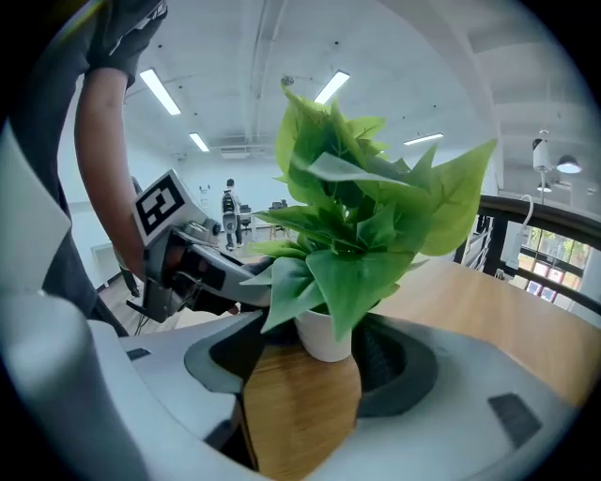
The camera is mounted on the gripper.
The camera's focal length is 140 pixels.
The spot at [311, 371] or the spot at [407, 316], farther from camera?
[1] the spot at [311, 371]
[2] the spot at [407, 316]
=> [2] the spot at [407, 316]
what's the real distance the spot at [311, 371] to the spot at [407, 316]
[1] 19 cm
[2] 39 cm
=> [1] 19 cm
